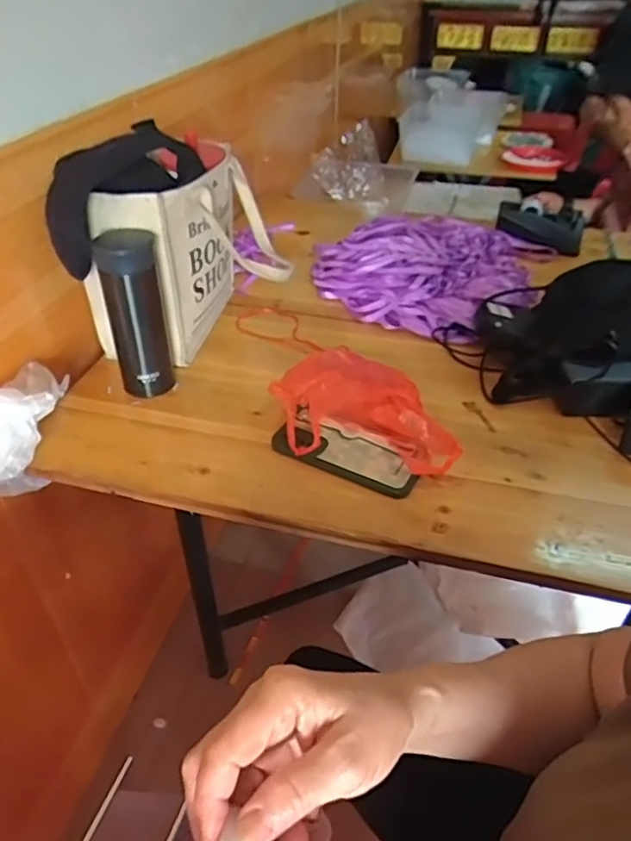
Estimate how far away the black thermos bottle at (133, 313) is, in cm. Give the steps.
Endpoints: (120, 228), (146, 398)
Actual size: about 20.2 cm
Size in pixels = sqrt((146 - 120)^2 + (398 - 228)^2) = 172 px
Focal length: about 600 px
Distance = focal length * actual size / size in pixels = 600 * 20.2 / 172 = 70.5 cm
